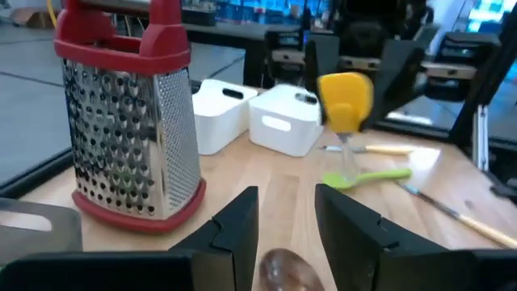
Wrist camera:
how far in front of the tool tip is the pale yellow handle @ <494, 234>, along the approach
In centimeters, please. Number only. -> 21
How far must the jaws travel forward to reach the level of the grater @ <140, 190>, in centimeters? Number only. -> 14
in gripper-cam coordinates, is the pale yellow handle @ <494, 234> an up move or a down move? -> down
